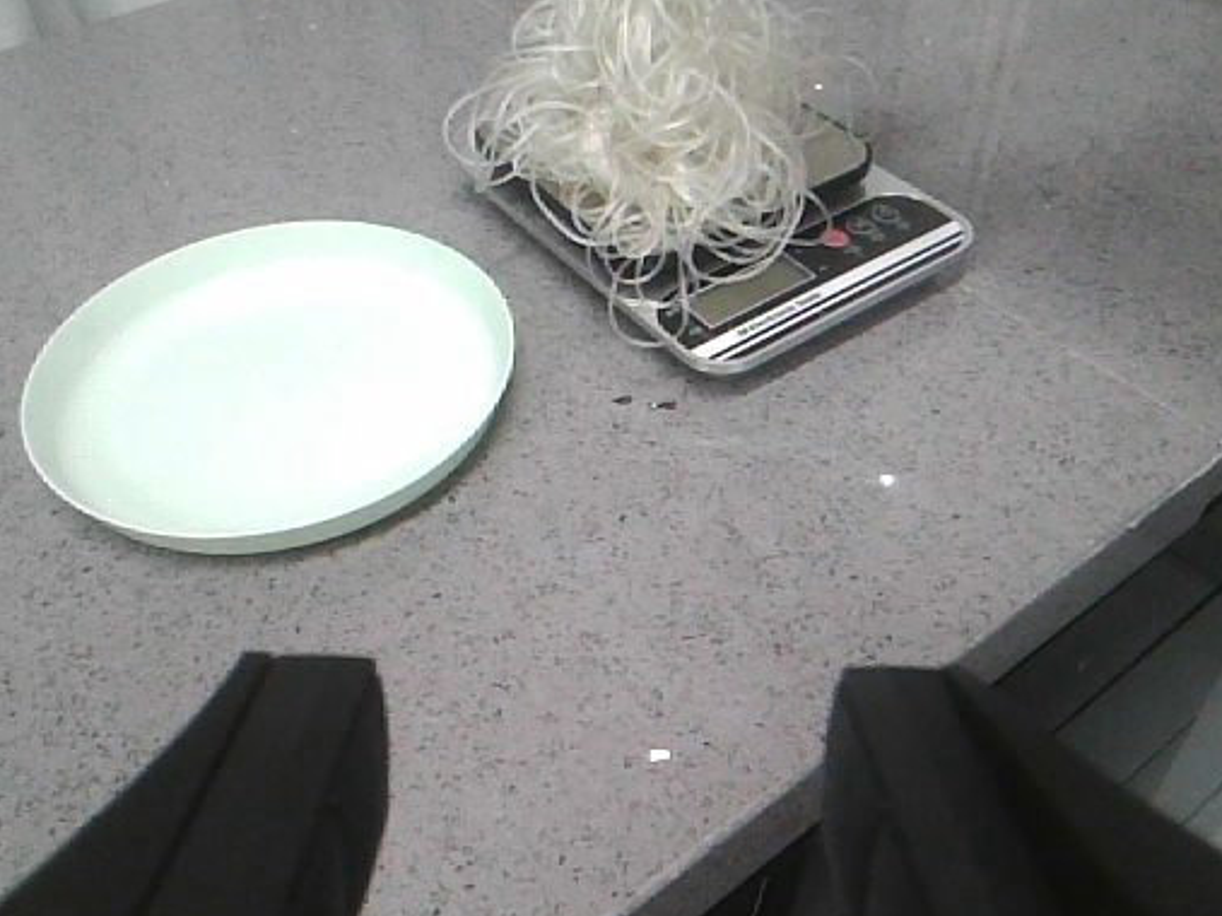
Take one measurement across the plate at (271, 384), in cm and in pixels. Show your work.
True size ≈ 17.8 cm
Opposite edges: (28, 449), (512, 328)
Size in the image = √((512 - 28)² + (449 - 328)²) = 499 px
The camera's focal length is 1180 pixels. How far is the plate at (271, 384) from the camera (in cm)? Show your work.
Distance = focal length × true size / size in the image = 1180 × 17.8 / 499 = 42.1 cm
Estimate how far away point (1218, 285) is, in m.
0.495
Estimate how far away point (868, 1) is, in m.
0.700
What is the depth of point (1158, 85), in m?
0.614
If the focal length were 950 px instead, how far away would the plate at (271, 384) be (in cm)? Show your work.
Distance = focal length × true size / size in the image = 950 × 17.8 / 499 = 33.9 cm
